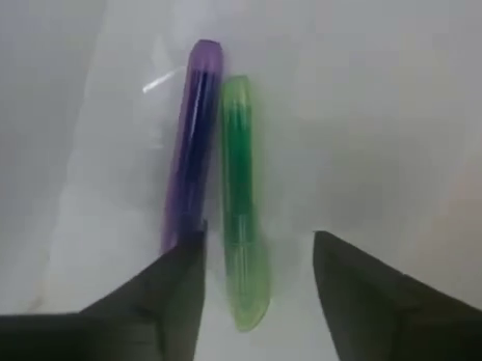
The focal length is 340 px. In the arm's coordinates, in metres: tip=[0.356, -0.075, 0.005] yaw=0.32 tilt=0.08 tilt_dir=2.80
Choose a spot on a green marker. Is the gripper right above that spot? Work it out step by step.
Green marker: pixel (243, 197)
Where the gripper would land: (260, 234)
Gap right in the image ≈ -0.007 m
Gap up in the image ≈ 0.015 m
Image right, in the arm's axes = (cos(yaw), sin(yaw)) = (cos(0.32), sin(0.32)) = (0.949, 0.315)
Image up, in the arm's axes = (-sin(yaw), cos(yaw)) = (-0.315, 0.949)
Move = gap right × image right + gap up × image up = -0.007 × (0.949, 0.315) + 0.015 × (-0.315, 0.949) = (-0.011, 0.012) m
Goal = tip + move = (0.356, -0.075) + (-0.011, 0.012) = (0.345, -0.063) m
Length of the move = √((-0.011)² + 0.012²) = 0.016 m
Lined up (within 0.02 m)? 0.016 < 0.02, so yes
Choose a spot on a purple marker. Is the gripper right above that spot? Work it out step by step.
Purple marker: pixel (192, 146)
Where the gripper would land: (260, 234)
Gap right in the image ≈ -0.022 m
Gap up in the image ≈ 0.032 m
Image right, in the arm's axes = (cos(yaw), sin(yaw)) = (cos(0.32), sin(0.32)) = (0.949, 0.315)
Image up, in the arm's axes = (-sin(yaw), cos(yaw)) = (-0.315, 0.949)
Move = gap right × image right + gap up × image up = -0.022 × (0.949, 0.315) + 0.032 × (-0.315, 0.949) = (-0.031, 0.023) m
Goal = tip + move = (0.356, -0.075) + (-0.031, 0.023) = (0.325, -0.052) m
Length of the move = √((-0.031)² + 0.023²) = 0.039 m
Lined up (within 0.02 m)? 0.039 ≥ 0.02, so no
